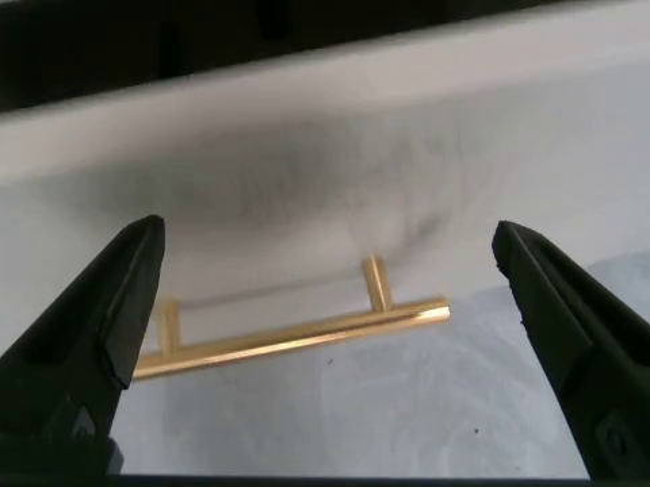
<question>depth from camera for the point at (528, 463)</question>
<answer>approximately 56.5 centimetres</answer>
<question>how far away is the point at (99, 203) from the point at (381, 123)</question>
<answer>approximately 11.1 centimetres</answer>
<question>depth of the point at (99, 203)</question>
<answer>approximately 16.5 centimetres</answer>
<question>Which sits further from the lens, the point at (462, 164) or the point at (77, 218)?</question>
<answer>the point at (462, 164)</answer>
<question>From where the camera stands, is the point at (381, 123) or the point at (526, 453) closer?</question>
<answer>the point at (381, 123)</answer>
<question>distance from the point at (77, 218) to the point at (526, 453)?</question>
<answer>approximately 59.9 centimetres</answer>
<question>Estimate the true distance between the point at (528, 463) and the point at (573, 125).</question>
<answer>approximately 51.1 centimetres</answer>
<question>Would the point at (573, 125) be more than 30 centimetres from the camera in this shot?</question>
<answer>no</answer>
